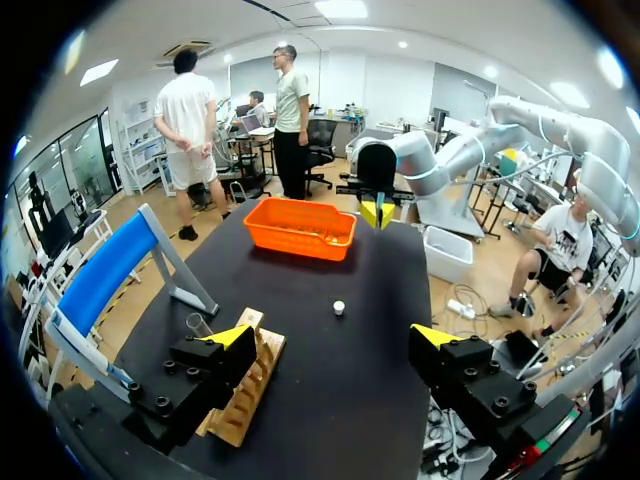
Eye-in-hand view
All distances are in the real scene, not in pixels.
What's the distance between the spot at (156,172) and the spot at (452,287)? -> It comes to 5.10 m.
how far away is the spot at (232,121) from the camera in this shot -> Maybe 2.51 m.
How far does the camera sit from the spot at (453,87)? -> 3.20 m from the camera.
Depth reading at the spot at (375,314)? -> 0.45 m from the camera.
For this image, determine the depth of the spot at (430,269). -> It's roughly 1.54 m from the lens.
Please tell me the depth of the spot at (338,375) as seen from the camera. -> 0.34 m.
